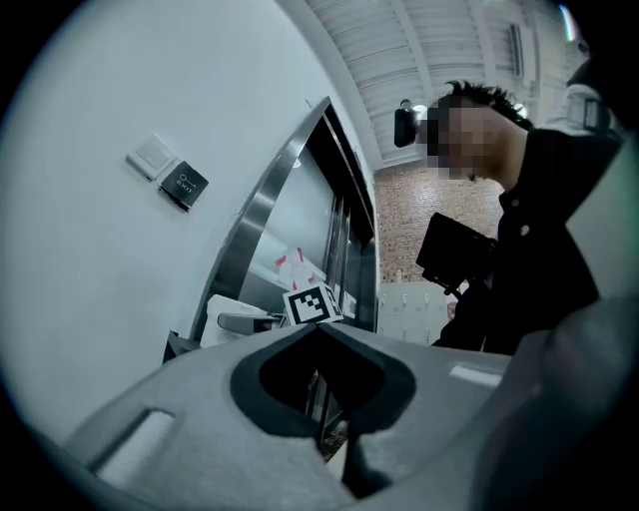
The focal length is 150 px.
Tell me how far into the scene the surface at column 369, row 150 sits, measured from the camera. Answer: 146.0 inches.
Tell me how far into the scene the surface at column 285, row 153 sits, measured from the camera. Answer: 21.3 inches.
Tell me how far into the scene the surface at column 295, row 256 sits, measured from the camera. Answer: 35.6 inches.
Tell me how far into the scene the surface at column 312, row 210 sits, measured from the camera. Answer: 45.6 inches.
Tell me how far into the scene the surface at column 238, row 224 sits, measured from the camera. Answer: 14.0 inches.
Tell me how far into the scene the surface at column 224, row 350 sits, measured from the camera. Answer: 2.4 inches.
